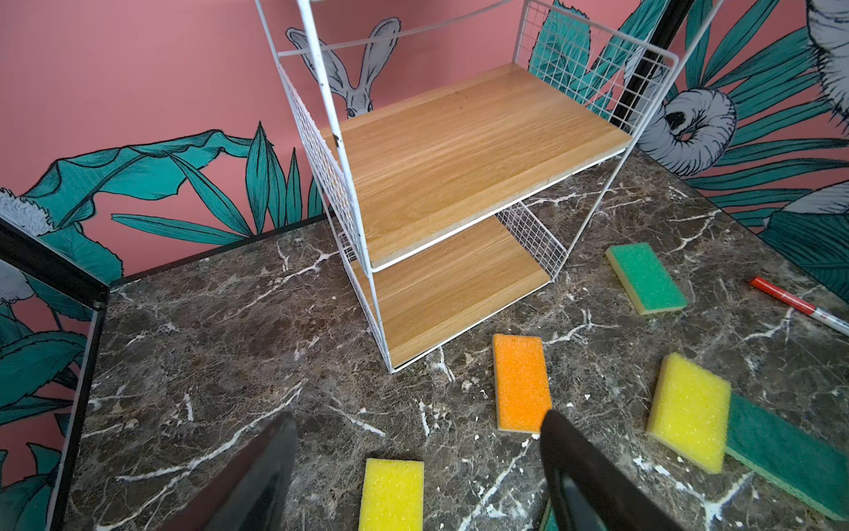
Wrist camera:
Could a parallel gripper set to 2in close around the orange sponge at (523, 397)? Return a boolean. false
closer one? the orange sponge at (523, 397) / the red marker The orange sponge is the nearer one.
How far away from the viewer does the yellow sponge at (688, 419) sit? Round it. Approximately 14in.
